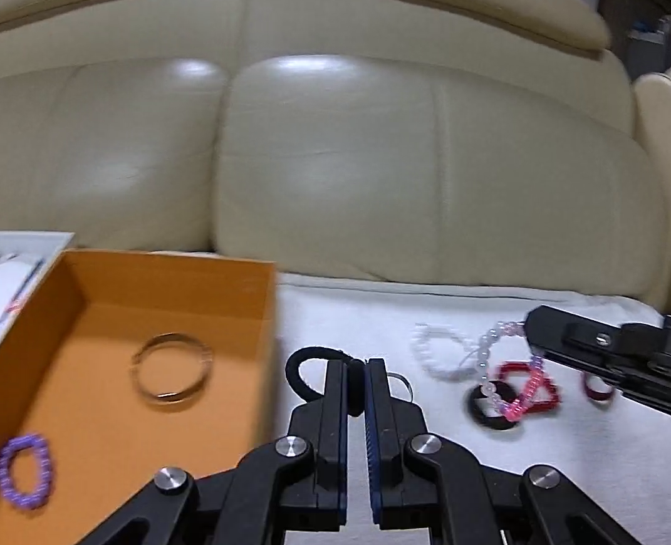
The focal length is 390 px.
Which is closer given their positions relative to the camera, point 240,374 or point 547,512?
point 547,512

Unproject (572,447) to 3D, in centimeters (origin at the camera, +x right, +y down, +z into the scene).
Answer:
(18.9, 14.2, 24.4)

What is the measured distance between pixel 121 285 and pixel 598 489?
0.428 m

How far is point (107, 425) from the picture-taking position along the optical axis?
0.711 ft

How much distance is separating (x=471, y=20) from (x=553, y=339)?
1.715 feet

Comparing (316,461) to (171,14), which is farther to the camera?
(171,14)

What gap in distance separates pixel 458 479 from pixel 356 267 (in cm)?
33.5

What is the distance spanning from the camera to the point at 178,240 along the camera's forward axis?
0.407 metres

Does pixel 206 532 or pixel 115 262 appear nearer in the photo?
pixel 206 532

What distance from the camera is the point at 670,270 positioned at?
0.507 metres

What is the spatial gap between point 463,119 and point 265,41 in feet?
0.963

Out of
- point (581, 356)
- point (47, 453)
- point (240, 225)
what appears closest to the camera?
point (581, 356)

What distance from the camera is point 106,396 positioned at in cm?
23.5

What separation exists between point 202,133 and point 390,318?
293mm

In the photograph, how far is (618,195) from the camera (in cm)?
42.8

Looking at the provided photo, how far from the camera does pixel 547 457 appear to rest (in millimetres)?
236

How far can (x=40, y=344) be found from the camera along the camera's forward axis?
237 mm

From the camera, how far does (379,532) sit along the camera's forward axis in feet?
0.623

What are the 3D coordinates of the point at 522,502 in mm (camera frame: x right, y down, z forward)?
(36, 45, 58)

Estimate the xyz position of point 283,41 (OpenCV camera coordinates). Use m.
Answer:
(-0.074, -0.318, 0.460)

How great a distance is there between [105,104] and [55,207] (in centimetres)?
13.9

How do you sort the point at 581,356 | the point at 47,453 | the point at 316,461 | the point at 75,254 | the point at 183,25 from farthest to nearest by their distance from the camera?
1. the point at 183,25
2. the point at 75,254
3. the point at 47,453
4. the point at 581,356
5. the point at 316,461

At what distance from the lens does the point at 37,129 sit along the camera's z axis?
35.4cm
